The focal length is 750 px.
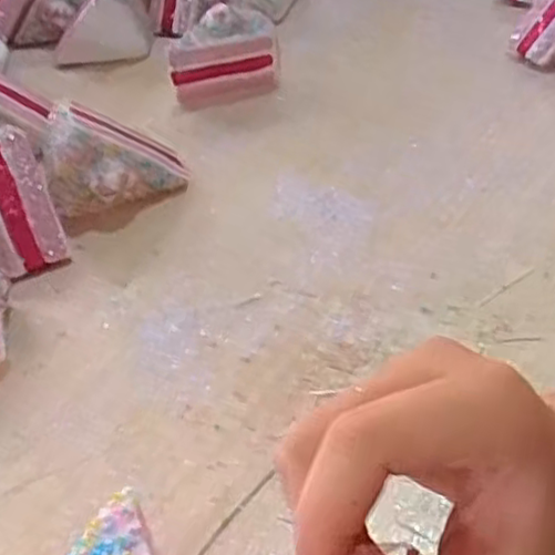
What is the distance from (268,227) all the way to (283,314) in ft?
0.267

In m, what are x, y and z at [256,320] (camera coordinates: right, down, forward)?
(-0.011, 0.024, 0.412)

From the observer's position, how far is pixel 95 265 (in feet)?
1.527

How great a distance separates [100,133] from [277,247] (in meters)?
0.136

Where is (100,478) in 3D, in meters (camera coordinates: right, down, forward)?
(-0.079, 0.090, 0.345)

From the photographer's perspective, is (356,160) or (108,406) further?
(356,160)

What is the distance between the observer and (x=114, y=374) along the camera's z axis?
38.9cm

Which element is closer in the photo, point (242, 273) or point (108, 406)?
point (108, 406)

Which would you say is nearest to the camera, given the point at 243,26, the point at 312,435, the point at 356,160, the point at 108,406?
the point at 312,435

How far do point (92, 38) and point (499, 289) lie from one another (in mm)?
440

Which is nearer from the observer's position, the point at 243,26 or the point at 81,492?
the point at 81,492

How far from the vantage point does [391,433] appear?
184 mm

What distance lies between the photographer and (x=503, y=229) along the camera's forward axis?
445 mm

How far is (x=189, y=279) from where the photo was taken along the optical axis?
1.451 ft

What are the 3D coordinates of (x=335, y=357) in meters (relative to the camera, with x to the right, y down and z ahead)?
(0.030, 0.041, 0.386)

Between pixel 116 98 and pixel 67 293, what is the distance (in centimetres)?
24.3

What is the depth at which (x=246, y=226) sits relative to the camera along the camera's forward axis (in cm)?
47.8

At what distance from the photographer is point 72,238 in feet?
1.609

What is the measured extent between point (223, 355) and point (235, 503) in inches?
3.53

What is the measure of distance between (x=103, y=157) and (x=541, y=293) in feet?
0.913

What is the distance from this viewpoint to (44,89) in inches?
25.72

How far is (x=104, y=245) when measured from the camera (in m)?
0.482

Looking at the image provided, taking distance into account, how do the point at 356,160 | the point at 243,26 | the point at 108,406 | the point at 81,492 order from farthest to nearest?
the point at 243,26 → the point at 356,160 → the point at 108,406 → the point at 81,492
